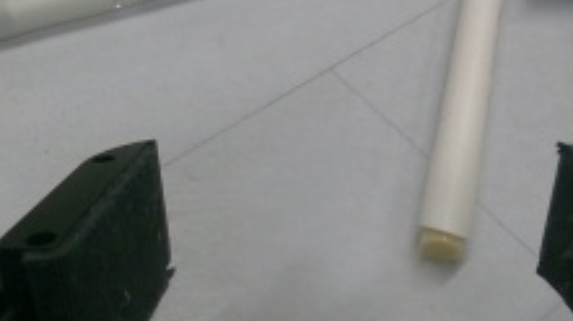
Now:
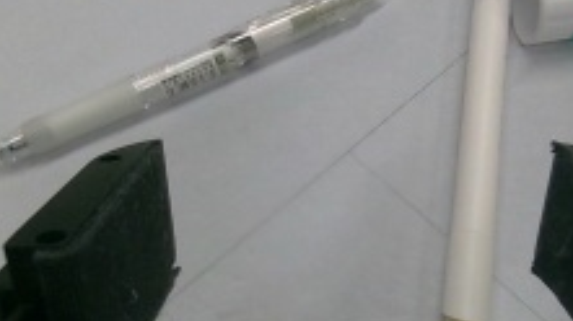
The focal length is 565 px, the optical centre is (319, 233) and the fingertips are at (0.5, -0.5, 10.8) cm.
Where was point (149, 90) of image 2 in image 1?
out of view
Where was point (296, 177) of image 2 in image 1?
[271, 88]
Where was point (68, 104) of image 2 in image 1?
out of view
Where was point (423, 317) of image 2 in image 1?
[398, 235]
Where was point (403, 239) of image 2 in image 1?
[381, 156]
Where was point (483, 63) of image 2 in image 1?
[479, 2]
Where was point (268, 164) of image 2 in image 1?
[242, 73]
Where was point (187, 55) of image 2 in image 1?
out of view
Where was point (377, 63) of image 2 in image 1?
out of view
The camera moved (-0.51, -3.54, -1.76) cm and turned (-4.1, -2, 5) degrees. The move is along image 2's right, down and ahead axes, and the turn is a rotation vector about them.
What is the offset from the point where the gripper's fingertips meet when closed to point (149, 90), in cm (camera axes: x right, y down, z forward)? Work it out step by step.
Match in image 1: out of view, so can't triangulate
Estimated depth ≈ 18.8 cm
Right of the camera = (x − centre x) × depth / focal length = (149 − 319) × 18.8 / 565 = -5.7 cm
Down from the camera = (y − centre y) × depth / focal length = (90 − 233) × 18.8 / 565 = -4.8 cm
From the fingertips = (right, down, depth) − fingertips = (-5.7, -4.8, 18.8) − (0.5, -0.5, 10.8) = (-6.2, -4.3, 8.0) cm
Between the fingers? no
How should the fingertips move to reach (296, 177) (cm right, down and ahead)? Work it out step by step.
Match in image 1: (271, 88)
Lens distortion: small
Without the rotation = (271, 88) rotated by (4.1, 2, -5) degrees = (276, 49)
Disparity in y = 49 − 177 = -128 px
Pixels from centre = 49 − 233 = -184 px
Depth = (focal length × move down − pixels from centre × move ahead) / disparity = (565 × (-3.54) − (-184) × (-1.76)) / (-128) = (-2000.1 − 323.84) / (-128) = -2323.94 / (-128) = 18.2 cm
Right of the camera = (x − centre x) × depth / focal length = (296 − 319) × 18.2 / 565 = -0.7 cm
Down from the camera = (y − centre y) × depth / focal length = (177 − 233) × 18.2 / 565 = -1.8 cm
From the fingertips = (right, down, depth) − fingertips = (-0.7, -1.8, 18.2) − (0.5, -0.5, 10.8) = (-1.2, -1.3, 7.4) cm
Between the fingers? no
